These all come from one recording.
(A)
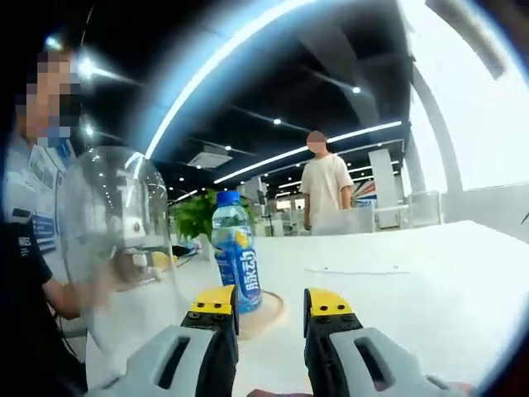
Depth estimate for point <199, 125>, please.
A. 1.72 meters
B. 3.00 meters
B.
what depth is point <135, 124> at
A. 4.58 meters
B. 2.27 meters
B.
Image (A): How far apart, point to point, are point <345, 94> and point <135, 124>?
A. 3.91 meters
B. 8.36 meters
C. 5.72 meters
A.
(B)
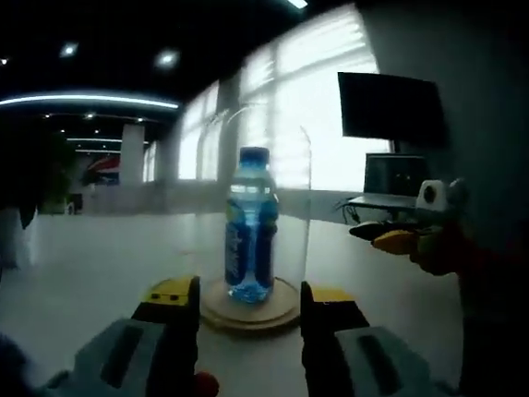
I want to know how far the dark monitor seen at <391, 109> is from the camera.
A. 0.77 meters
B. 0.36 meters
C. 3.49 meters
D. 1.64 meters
A.
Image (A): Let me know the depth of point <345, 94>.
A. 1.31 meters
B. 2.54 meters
B.
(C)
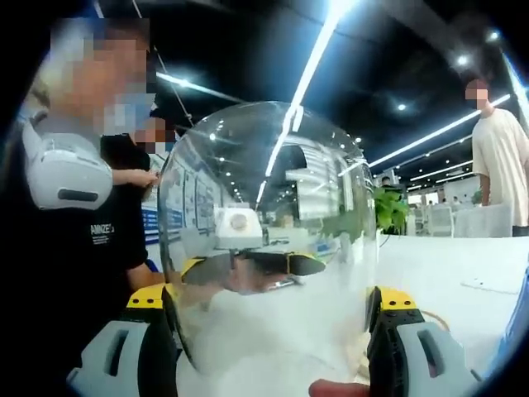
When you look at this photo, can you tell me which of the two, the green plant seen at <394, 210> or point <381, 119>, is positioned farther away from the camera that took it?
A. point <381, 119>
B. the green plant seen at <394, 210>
A.
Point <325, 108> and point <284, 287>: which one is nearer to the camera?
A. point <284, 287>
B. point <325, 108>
A.
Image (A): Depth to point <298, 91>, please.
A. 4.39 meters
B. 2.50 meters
B.
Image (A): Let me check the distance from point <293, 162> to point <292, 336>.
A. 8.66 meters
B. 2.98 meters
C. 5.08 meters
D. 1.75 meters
C.
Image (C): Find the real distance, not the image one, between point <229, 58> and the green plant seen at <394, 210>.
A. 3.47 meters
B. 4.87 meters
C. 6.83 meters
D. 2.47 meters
D.
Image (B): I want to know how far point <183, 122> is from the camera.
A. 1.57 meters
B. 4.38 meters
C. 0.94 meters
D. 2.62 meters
B.
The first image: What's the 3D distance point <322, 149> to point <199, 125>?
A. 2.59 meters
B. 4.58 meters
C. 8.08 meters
A.
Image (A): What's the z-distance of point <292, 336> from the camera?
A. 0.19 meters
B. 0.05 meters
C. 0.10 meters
A.
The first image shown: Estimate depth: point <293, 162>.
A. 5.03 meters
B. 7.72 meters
A.
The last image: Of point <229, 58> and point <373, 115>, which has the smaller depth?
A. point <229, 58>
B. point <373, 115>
A.
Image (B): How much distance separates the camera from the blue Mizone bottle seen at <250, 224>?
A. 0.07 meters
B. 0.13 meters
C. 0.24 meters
C.
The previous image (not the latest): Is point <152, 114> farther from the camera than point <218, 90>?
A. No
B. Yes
B.
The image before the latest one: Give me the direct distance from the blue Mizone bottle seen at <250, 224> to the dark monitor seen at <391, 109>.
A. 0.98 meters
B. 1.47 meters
A.
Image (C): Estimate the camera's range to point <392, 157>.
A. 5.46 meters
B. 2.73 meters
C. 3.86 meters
C.
